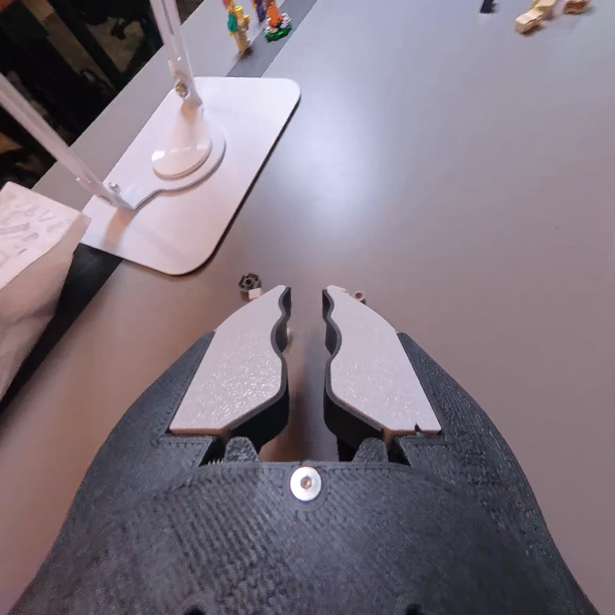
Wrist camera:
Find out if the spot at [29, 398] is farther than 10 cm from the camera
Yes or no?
yes

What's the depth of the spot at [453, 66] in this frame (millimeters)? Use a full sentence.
The spot at [453, 66] lies at roughly 219 mm from the camera.

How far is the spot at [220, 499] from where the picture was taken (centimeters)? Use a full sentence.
The depth of the spot at [220, 499] is 4.7 cm.

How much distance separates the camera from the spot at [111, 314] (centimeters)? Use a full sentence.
From the lens, the spot at [111, 314] is about 21.2 cm away.

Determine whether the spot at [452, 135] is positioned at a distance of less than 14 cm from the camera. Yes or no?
no

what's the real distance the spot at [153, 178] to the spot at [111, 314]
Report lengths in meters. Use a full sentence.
Going straight from the spot at [153, 178] to the spot at [111, 314] covers 0.134 m.

